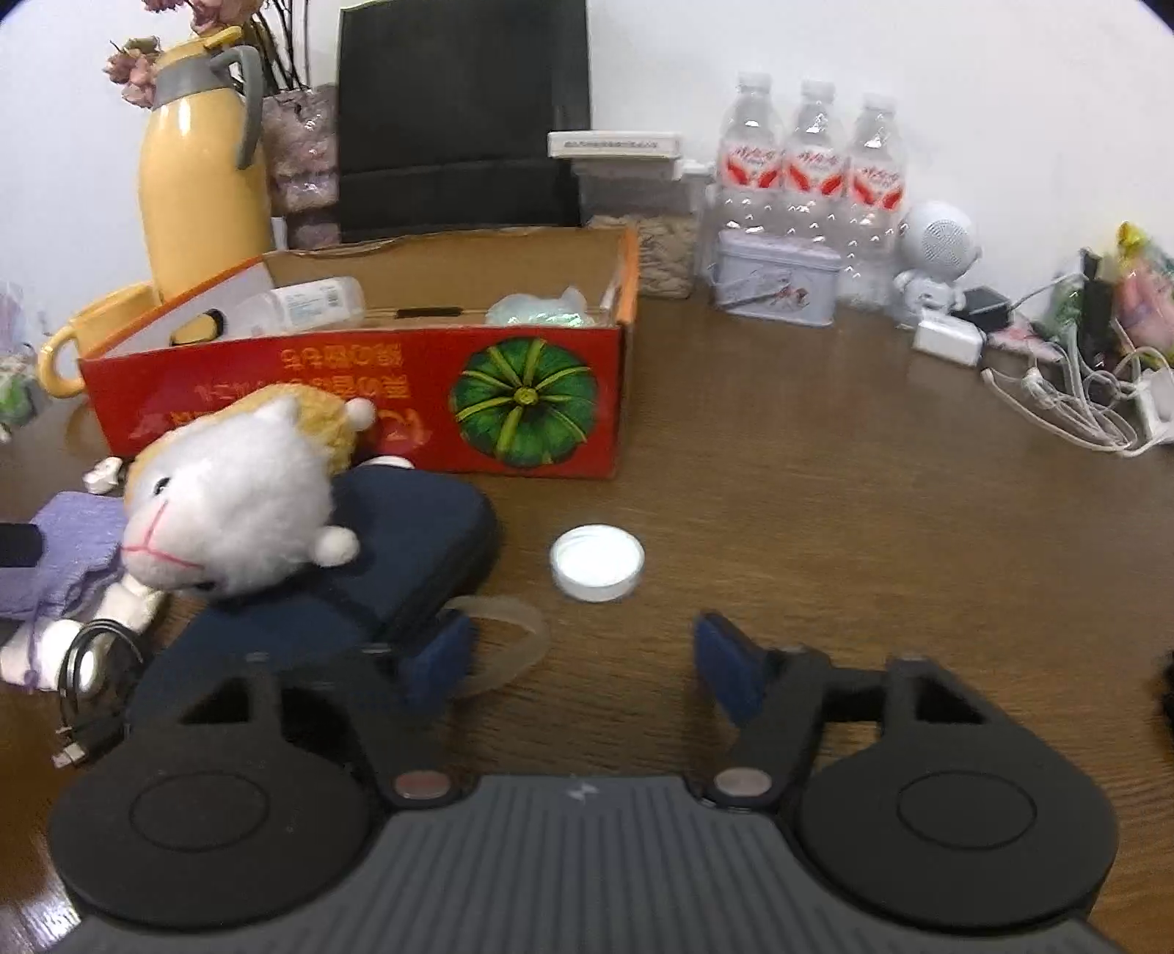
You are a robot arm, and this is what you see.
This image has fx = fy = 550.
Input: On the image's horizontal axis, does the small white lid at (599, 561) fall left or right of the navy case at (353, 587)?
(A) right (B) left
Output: A
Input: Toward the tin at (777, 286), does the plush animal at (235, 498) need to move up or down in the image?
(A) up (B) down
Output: A
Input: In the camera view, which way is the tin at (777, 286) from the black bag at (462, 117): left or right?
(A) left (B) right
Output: B
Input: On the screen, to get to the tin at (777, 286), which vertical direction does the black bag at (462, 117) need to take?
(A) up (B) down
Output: B
